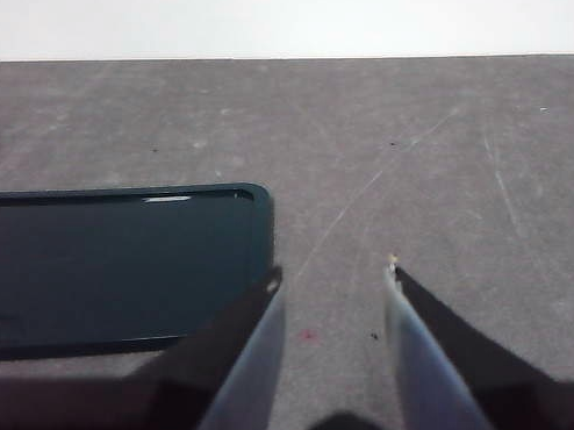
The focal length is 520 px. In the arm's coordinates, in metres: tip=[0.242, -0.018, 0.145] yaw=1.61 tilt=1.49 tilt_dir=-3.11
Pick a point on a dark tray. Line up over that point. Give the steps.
Dark tray: at (105, 269)
Where the gripper would land: below the picture
Error right in the picture ≈ -0.140 m
Error up in the picture ≈ 0.180 m
Picture right, in the arm's axes = (cos(yaw), sin(yaw)) = (cos(1.61), sin(1.61)) = (-0.039, 0.999)
Picture up, in the arm's axes = (-sin(yaw), cos(yaw)) = (-0.999, -0.039)
Move = error right × picture right + error up × picture up = -0.140 × (-0.039, 0.999) + 0.180 × (-0.999, -0.039) = (-0.174, -0.147) m
New position = tip + move = (0.242, -0.018) + (-0.174, -0.147) = (0.068, -0.165) m
Length of the move = √((-0.174)² + (-0.147)²) = 0.228 m
Lined up before the move (within 0.02 m)? 0.228 ≥ 0.02, so no
